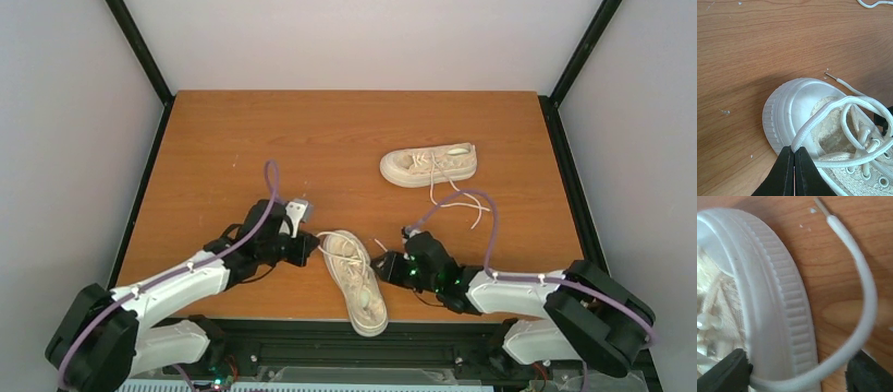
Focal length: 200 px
Judging from the image, how far is pixel (878, 234) from the ribbed sole seen at (785, 298)?
Options: 6 centimeters | 11 centimeters | 3 centimeters
6 centimeters
How far back from the lens is the ribbed sole seen at (785, 298)?
Options: 26 centimeters | 11 centimeters | 17 centimeters
11 centimeters
In terms of distance from the camera, does pixel (724, 205) exceed pixel (836, 241)?
Options: No | Yes
Yes
What is the true 3D distance from pixel (724, 205) to pixel (836, 241)?
Options: 58 centimeters | 15 centimeters | 114 centimeters | 29 centimeters
15 centimeters
